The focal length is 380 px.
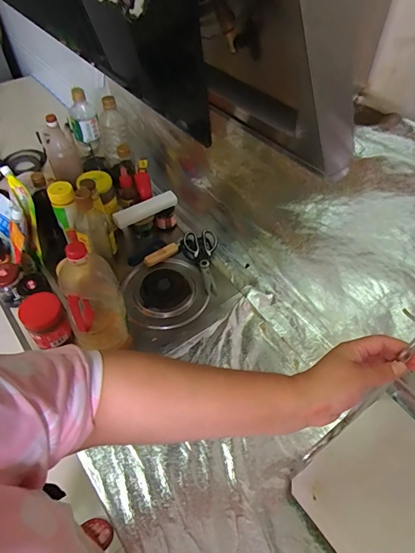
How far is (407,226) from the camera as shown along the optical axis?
54.6cm

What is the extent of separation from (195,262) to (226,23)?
60.1cm

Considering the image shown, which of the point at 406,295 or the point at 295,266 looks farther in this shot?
the point at 295,266

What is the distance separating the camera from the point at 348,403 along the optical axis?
37.4 centimetres

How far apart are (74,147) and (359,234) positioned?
817 mm

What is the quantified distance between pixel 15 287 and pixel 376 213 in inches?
29.27

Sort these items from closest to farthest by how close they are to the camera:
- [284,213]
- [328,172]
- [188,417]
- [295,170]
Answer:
1. [188,417]
2. [328,172]
3. [295,170]
4. [284,213]

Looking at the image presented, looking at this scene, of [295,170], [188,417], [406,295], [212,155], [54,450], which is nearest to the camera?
[54,450]

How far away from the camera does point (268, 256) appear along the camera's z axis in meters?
0.865

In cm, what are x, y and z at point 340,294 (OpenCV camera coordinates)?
(25.6, 3.5, 72.6)

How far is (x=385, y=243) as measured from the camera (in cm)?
59.4

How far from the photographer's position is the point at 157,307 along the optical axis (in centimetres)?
87.3

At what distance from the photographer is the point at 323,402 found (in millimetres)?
372

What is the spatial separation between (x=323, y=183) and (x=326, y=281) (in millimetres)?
199

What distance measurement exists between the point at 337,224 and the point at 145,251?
0.496 m

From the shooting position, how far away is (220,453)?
688 millimetres

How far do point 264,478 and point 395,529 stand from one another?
0.208 m

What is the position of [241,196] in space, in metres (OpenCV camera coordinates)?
(0.075, -0.178, 0.834)

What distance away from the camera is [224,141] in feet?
2.554

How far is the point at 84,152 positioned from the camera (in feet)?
3.643

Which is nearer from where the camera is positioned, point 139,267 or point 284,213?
point 284,213

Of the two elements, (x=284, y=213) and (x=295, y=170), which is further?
(x=284, y=213)

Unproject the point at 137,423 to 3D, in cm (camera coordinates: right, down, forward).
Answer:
(-6.9, 14.6, 37.4)
